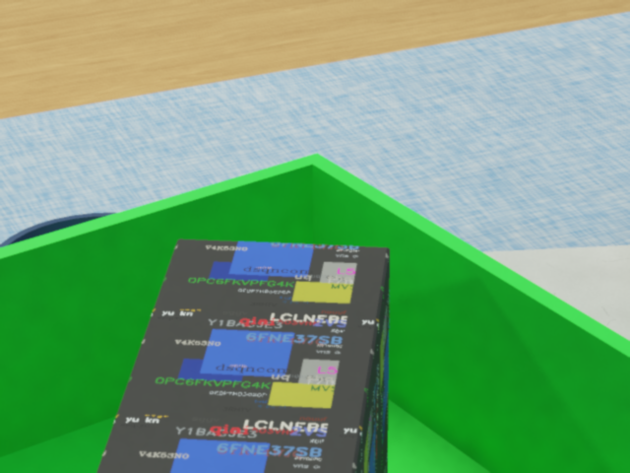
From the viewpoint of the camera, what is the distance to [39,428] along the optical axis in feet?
2.310

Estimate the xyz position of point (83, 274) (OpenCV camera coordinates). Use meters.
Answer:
(-0.075, 0.012, 0.691)

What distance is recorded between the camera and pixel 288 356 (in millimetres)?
574

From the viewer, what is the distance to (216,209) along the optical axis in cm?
71.3

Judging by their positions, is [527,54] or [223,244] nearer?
[223,244]

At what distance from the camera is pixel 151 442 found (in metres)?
0.536

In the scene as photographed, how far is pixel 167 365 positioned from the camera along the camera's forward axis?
570 millimetres

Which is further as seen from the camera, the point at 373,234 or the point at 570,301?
the point at 570,301

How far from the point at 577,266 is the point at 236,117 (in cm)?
20.2

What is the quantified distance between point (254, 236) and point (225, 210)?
1.7cm

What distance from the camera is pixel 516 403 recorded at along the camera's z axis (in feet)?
2.186

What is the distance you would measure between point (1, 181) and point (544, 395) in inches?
12.86

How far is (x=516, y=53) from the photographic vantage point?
40.16 inches

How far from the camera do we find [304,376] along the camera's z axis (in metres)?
0.564

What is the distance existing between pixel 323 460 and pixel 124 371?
20.0cm

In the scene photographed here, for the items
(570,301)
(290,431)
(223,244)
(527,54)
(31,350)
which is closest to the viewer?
(290,431)

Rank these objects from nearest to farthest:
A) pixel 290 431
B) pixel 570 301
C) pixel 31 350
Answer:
pixel 290 431, pixel 31 350, pixel 570 301

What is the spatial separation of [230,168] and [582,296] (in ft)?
0.594

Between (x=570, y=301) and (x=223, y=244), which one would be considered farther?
(x=570, y=301)

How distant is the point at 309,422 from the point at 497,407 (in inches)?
5.70

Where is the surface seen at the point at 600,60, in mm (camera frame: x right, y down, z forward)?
(136, -84, 1011)

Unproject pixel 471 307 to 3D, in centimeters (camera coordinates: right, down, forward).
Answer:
(4.9, 2.3, 67.3)

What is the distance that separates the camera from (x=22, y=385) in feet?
2.275
